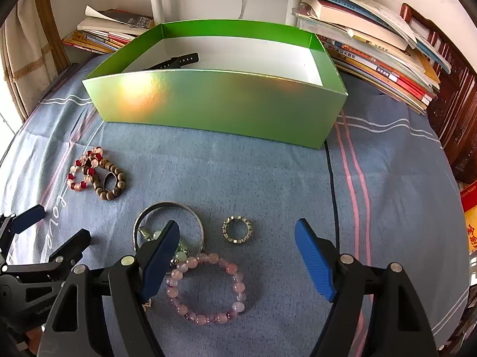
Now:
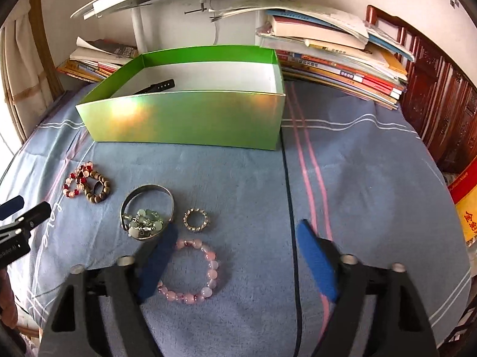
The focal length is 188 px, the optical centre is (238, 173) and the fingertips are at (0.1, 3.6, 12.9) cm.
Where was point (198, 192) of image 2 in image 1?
[237, 195]
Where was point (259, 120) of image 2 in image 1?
[305, 113]
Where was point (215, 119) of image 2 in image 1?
[252, 107]
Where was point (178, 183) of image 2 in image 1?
[211, 182]
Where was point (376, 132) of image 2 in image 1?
[410, 139]
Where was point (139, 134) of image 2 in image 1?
[158, 116]
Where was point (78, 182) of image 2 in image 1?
[85, 172]
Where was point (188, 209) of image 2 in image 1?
[227, 217]
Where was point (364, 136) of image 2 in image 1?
[401, 143]
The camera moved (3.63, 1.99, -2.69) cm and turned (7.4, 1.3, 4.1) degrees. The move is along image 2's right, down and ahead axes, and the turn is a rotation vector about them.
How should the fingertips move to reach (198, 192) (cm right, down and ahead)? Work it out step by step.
In image 1: (237, 195)
Lens distortion: small
With the camera's turn undone = (237, 195) rotated by (-7.4, -1.3, -4.1) degrees = (235, 220)
Shift in x = 235 - 198 = 37 px
Pixels from centre = 235 - 238 = -3 px
Depth = (focal length * move right - pixels from centre * move ahead) / shift = (188 * 3.63 - (-3) * (-2.69)) / 37 = (682.44 - 8.07) / 37 = 674.37 / 37 = 18.2 cm
Right of the camera = (x - centre x) * depth / focal length = (198 - 238) * 18.2 / 188 = -3.9 cm
Down from the camera = (y - centre y) * depth / focal length = (192 - 173) * 18.2 / 188 = 1.8 cm
Offset = (right, down, depth) - fingertips = (-3.9, 1.8, 18.2) - (0.1, 3.6, 12.9) = (-4.0, -1.8, 5.3) cm
Would closing now pinch that exact spot? no
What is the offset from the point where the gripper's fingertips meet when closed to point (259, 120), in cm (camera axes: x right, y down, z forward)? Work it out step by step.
In image 1: (305, 113)
Lens distortion: too large to triangulate
Estimated depth ~ 18.0 cm
Right of the camera ~ 2.1 cm
Down from the camera ~ -5.3 cm
Offset = (right, down, depth) - fingertips = (2.1, -5.3, 18.0) - (0.1, 3.6, 12.9) = (2.0, -8.9, 5.1) cm
Would closing now pinch that exact spot? no
